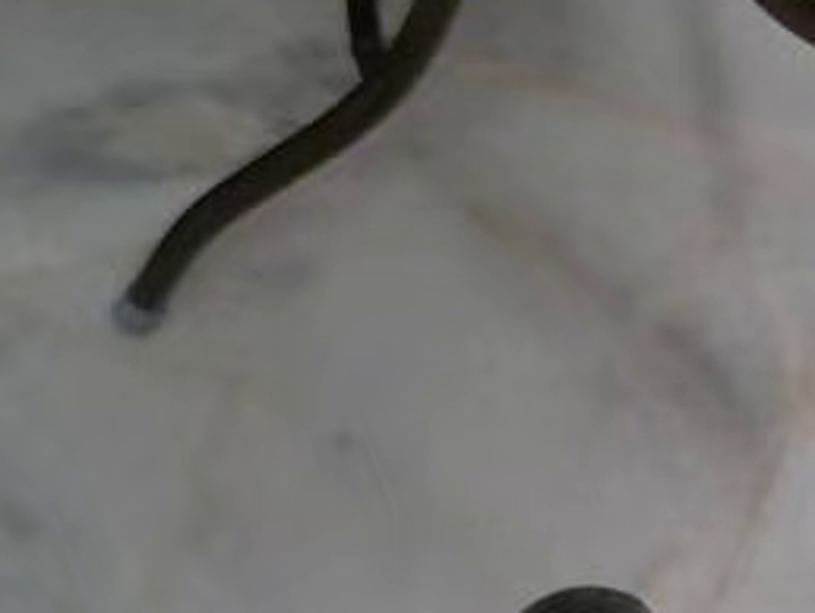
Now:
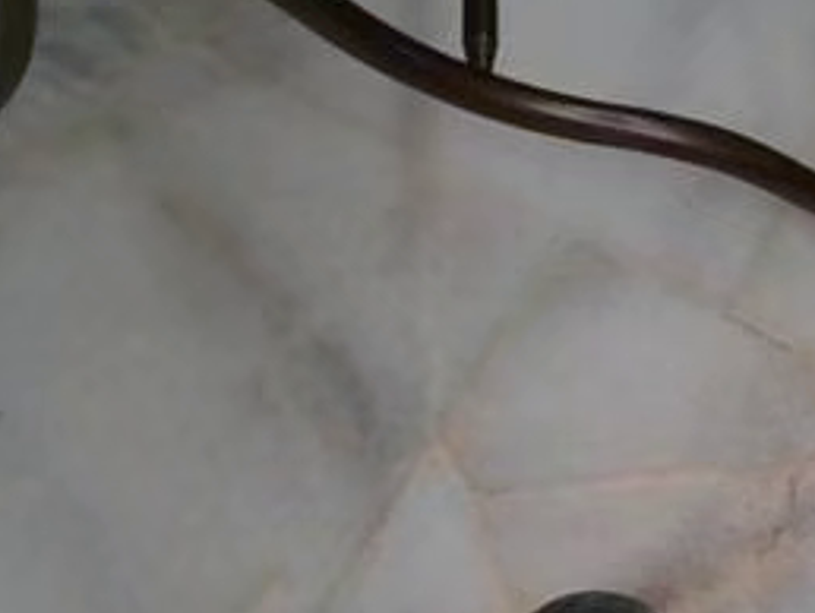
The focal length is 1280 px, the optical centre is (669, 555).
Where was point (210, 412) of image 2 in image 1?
[567, 408]
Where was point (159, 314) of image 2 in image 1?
[493, 321]
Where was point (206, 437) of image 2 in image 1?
[569, 432]
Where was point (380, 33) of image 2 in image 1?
out of view
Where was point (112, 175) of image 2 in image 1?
[412, 195]
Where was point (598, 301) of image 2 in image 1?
out of view
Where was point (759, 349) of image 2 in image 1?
out of view
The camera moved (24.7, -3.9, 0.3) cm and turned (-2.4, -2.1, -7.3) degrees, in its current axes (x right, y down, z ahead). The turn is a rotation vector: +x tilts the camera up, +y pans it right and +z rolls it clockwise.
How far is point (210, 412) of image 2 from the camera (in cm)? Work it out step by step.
In image 1: (567, 408)
Lens distortion: small
Without the rotation = (567, 408) rotated by (2.4, 2.1, 7.3) degrees = (636, 345)
Parallax in x = 636 - 210 = 426 px
Pixels from centre = 636 - 669 = -33 px
Depth = (focal length * move right - pixels from centre * move ahead) / parallax = (1280 * 24.7 - (-33) * 0.3) / 426 = (31616 - (-9.9)) / 426 = 31625.9 / 426 = 74.2 cm
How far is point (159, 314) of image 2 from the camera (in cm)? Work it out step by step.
In image 1: (493, 321)
Lens distortion: small
Without the rotation = (493, 321) rotated by (2.4, 2.1, 7.3) degrees = (574, 249)
Parallax in x = 574 - 159 = 415 px
Pixels from centre = 574 - 669 = -95 px
Depth = (focal length * move right - pixels from centre * move ahead) / parallax = (1280 * 24.7 - (-95) * 0.3) / 415 = (31616 - (-28.5)) / 415 = 31644.5 / 415 = 76.3 cm
